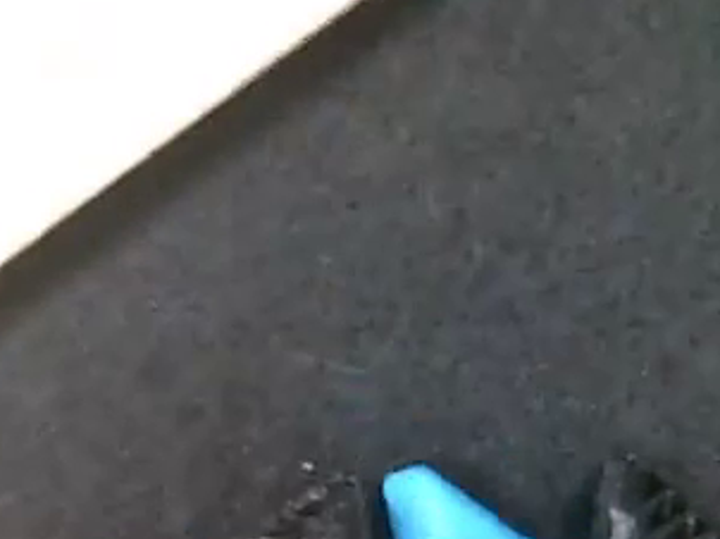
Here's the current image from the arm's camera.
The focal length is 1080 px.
Range to pixel 56,420 in centimetres? No need to be exact. Return JSON. Answer: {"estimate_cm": 11}
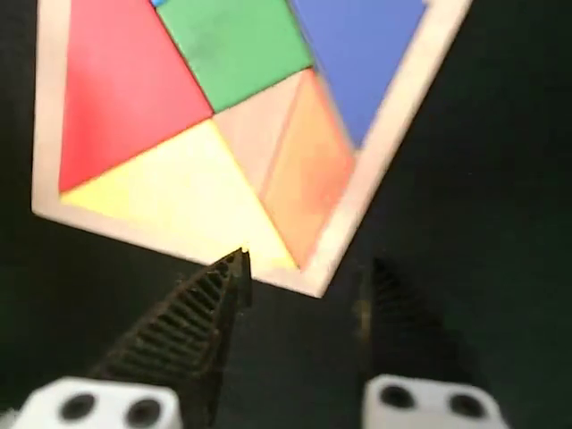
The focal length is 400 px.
Range to the pale tan triangle at 255,139 in centimetres? No need to be exact. Return JSON. Answer: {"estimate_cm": 15}
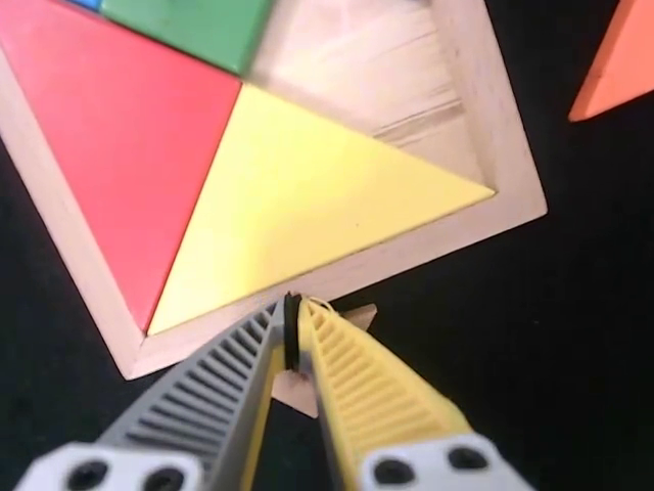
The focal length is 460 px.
Range to pixel 637,437 in centimetres? No need to be exact. Return JSON. Answer: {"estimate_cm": 14}
